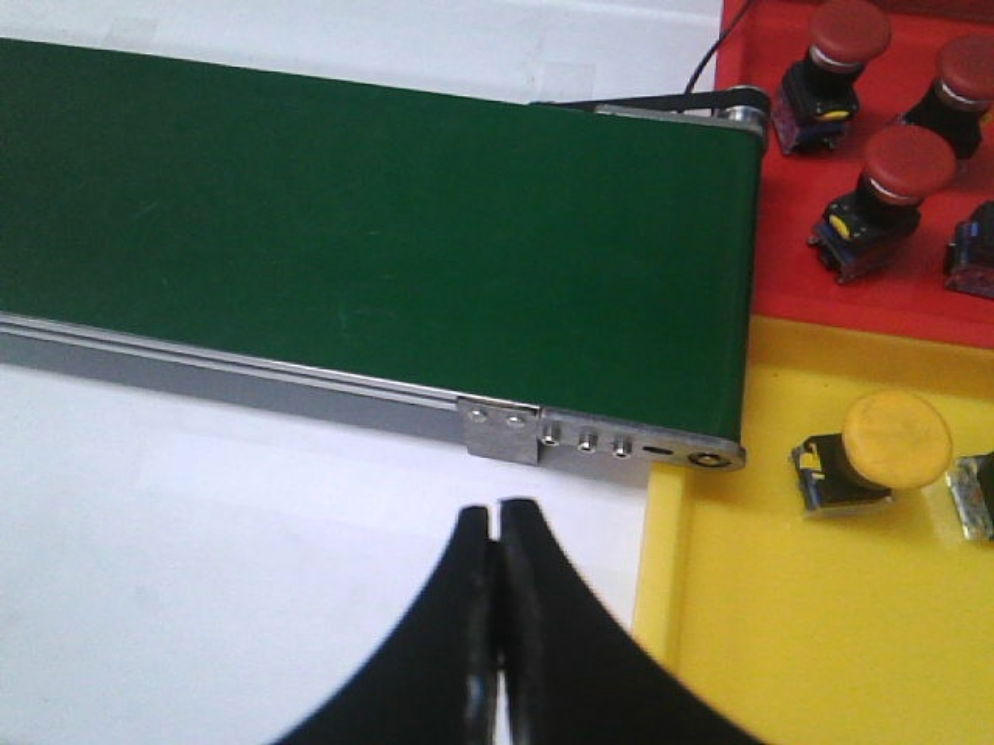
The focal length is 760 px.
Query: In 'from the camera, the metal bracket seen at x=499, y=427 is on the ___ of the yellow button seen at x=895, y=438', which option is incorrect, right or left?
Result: right
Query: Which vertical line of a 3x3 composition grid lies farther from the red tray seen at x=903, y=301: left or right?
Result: left
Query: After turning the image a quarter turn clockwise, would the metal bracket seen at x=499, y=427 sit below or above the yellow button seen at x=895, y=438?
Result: above
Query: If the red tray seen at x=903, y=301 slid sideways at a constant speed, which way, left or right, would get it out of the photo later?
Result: left
